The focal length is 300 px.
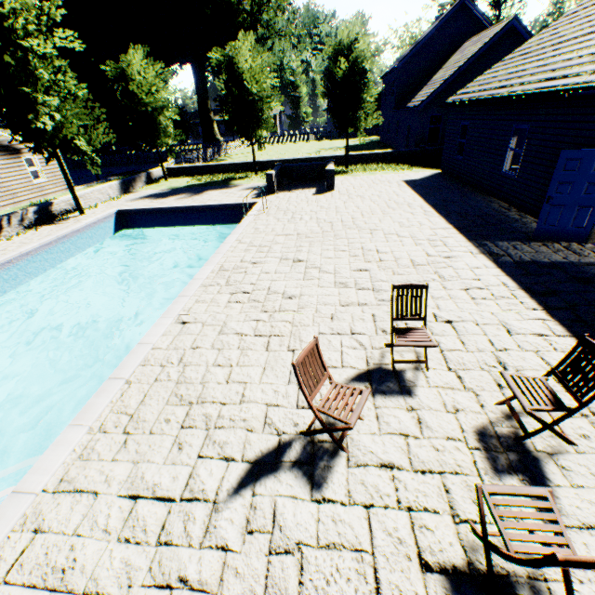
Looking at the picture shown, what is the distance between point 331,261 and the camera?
7.90 m

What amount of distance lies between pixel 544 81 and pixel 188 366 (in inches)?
504

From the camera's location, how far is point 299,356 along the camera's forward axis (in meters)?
3.20

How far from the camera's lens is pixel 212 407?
13.5ft

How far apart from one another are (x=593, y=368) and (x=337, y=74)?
19262 millimetres

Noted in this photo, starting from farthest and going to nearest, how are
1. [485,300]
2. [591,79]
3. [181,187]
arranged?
[181,187] → [591,79] → [485,300]

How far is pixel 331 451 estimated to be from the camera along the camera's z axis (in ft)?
11.3

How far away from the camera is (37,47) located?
37.6ft

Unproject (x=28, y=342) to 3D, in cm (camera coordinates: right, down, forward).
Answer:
(-822, 138, 909)

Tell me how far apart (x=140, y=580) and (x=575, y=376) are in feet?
15.2

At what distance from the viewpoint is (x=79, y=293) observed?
12406 millimetres

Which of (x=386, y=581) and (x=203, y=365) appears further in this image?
(x=203, y=365)

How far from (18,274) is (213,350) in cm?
1012

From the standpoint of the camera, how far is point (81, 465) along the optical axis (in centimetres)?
352

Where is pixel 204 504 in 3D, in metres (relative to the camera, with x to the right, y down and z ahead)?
(-0.95, 2.13, 3.06)

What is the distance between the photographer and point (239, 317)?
5.96 metres

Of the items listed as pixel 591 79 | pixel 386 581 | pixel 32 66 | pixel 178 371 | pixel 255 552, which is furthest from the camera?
pixel 32 66

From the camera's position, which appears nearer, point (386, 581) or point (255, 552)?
point (386, 581)

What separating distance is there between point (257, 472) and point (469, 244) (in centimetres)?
793

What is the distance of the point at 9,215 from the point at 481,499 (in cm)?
1754

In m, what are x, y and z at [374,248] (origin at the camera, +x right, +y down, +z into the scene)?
(2.18, -1.38, 8.44)

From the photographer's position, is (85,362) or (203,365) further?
(85,362)

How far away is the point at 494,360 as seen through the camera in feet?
14.6
